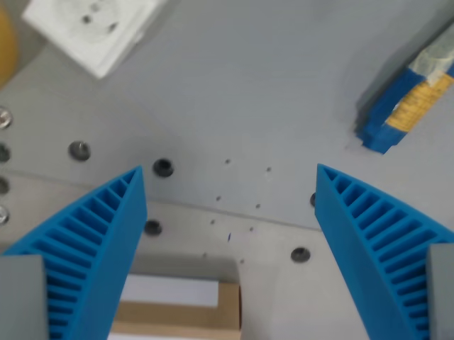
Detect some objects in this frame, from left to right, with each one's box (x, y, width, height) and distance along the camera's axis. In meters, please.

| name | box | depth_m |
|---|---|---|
| yellow round object | [0, 6, 18, 83] | 0.312 |
| white power socket | [23, 0, 144, 78] | 0.278 |
| brown cardboard box | [111, 283, 130, 57] | 0.365 |
| blue taped object | [358, 67, 67, 87] | 0.320 |

